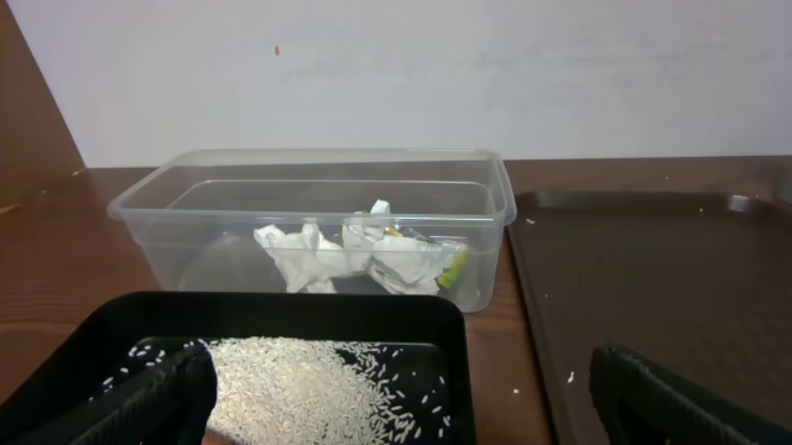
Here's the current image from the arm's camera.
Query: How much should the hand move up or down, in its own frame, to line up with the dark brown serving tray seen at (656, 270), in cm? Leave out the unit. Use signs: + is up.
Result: -13.1
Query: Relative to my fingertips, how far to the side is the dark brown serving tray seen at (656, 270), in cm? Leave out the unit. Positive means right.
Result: +24.1
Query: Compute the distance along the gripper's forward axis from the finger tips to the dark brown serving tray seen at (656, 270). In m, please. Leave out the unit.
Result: 0.245
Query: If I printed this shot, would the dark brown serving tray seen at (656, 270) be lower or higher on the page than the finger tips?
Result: higher
